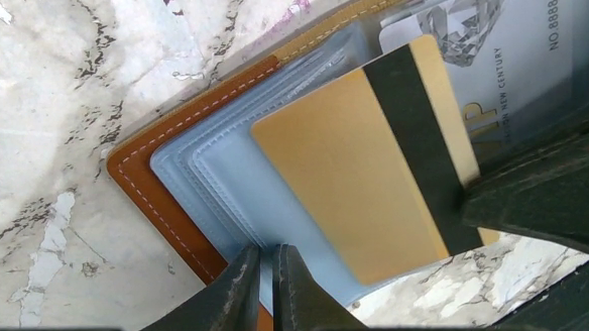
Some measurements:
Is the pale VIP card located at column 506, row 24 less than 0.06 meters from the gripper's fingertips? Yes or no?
No.
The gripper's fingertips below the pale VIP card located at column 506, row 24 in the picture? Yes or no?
Yes.
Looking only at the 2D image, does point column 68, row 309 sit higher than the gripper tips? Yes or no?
No.
